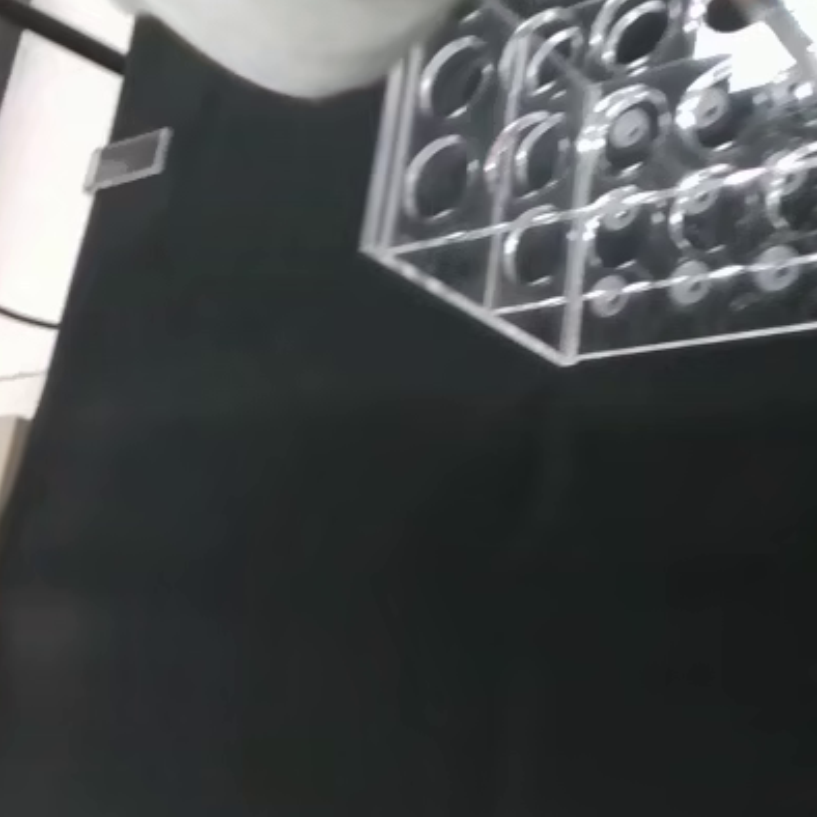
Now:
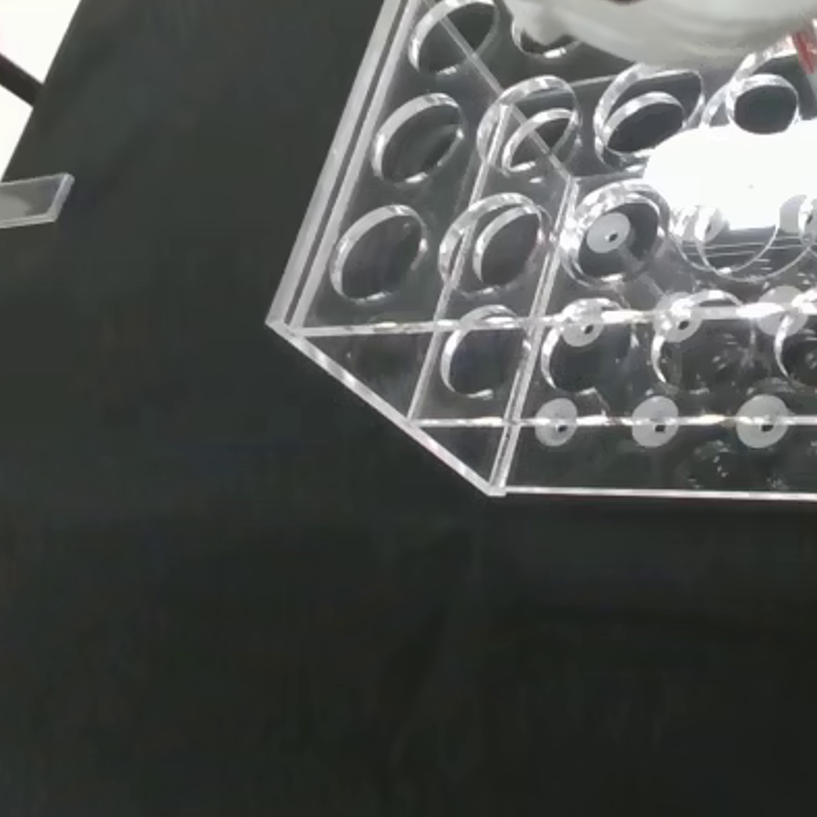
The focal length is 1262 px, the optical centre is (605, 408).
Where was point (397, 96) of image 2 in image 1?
[432, 45]
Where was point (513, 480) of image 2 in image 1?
[582, 349]
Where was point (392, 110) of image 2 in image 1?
[430, 58]
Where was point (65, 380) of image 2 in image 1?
[199, 319]
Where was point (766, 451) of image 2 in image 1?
[786, 291]
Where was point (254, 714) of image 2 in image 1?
[406, 566]
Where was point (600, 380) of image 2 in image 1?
[641, 254]
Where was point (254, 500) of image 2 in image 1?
[374, 396]
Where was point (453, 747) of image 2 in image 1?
[566, 567]
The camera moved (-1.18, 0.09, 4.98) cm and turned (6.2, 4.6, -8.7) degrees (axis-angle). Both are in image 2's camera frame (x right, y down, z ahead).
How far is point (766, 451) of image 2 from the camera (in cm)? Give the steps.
In image 1: (786, 291)
Lens distortion: small
With the camera's turn undone = (786, 291) rotated by (-6.2, -4.6, 8.7) degrees = (689, 449)
Disparity in x = 689 - 766 = -77 px
Pixels from centre = 689 - 605 = 84 px
Depth = (focal length * move right - pixels from centre * move ahead) / disparity = (1262 * (-1.18) - 84 * 4.98) / (-77) = (-1489.16 - 418.32) / (-77) = -1907.48 / (-77) = 24.8 cm
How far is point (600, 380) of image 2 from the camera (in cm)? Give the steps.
In image 1: (641, 254)
Lens distortion: small
With the camera's turn undone = (641, 254) rotated by (-6.2, -4.6, 8.7) degrees = (552, 390)
Disparity in x = 552 - 600 = -48 px
Pixels from centre = 552 - 605 = -53 px
Depth = (focal length * move right - pixels from centre * move ahead) / disparity = (1262 * (-1.18) - (-53) * 4.98) / (-48) = (-1489.16 - (-263.94)) / (-48) = -1225.22 / (-48) = 25.5 cm
